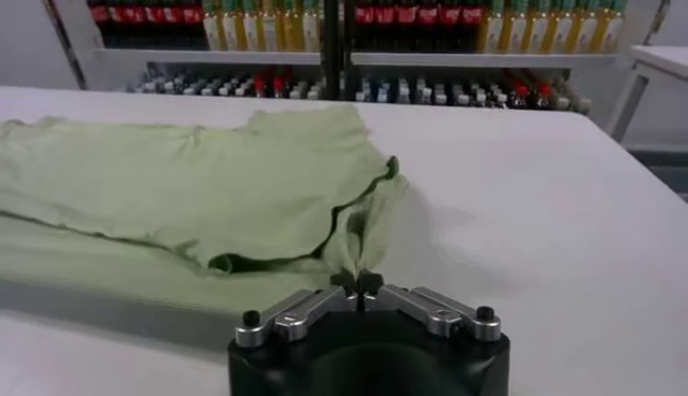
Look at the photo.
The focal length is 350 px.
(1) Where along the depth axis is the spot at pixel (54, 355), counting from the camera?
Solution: 23.0 centimetres
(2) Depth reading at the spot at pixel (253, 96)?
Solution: 138.7 centimetres
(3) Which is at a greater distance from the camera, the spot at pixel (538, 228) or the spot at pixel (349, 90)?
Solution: the spot at pixel (349, 90)
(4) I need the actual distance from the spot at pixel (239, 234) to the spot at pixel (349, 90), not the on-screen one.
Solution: 108.6 centimetres
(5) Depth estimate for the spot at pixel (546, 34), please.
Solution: 115.9 centimetres
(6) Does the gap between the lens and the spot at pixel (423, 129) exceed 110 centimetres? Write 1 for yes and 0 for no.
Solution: 0
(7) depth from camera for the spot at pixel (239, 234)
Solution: 31.2 centimetres
